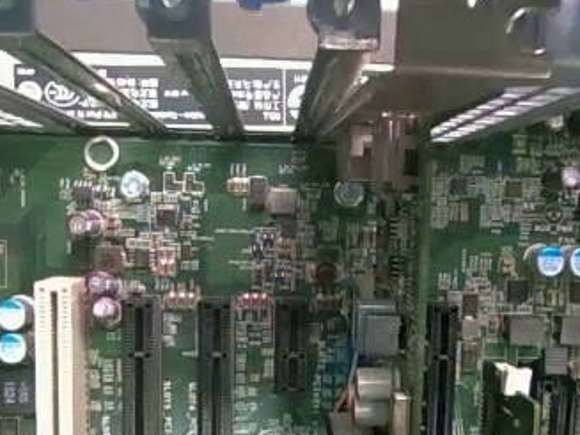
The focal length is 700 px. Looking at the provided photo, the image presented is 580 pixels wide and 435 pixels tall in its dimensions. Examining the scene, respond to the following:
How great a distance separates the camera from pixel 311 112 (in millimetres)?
149

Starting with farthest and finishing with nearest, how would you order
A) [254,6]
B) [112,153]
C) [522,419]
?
[112,153] > [522,419] > [254,6]

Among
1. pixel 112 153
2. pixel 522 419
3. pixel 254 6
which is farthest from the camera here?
pixel 112 153

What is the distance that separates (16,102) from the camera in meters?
0.147

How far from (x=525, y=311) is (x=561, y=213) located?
0.030m

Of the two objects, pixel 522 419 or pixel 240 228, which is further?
pixel 240 228

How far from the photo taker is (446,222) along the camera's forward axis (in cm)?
19.5

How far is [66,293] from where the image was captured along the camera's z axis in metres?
0.180

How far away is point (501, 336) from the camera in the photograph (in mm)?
196

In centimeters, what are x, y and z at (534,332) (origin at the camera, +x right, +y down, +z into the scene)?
(6.9, 3.2, 19.1)

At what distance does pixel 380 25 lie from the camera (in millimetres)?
86

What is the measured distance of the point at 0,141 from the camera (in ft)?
0.632

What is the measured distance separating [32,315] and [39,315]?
0.43 inches

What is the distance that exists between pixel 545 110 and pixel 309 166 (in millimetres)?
79

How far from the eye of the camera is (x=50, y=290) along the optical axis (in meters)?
0.180

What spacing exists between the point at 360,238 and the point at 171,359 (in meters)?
0.063

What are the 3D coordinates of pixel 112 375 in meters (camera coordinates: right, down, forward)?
(-0.049, 0.044, 0.192)

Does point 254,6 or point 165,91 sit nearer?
point 254,6

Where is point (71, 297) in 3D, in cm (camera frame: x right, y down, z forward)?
(-5.6, 2.1, 18.2)

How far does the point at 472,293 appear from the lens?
195 millimetres

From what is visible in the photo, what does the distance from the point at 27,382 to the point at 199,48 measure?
131 millimetres

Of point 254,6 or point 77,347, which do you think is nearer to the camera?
point 254,6

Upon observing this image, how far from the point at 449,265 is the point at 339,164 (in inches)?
1.72
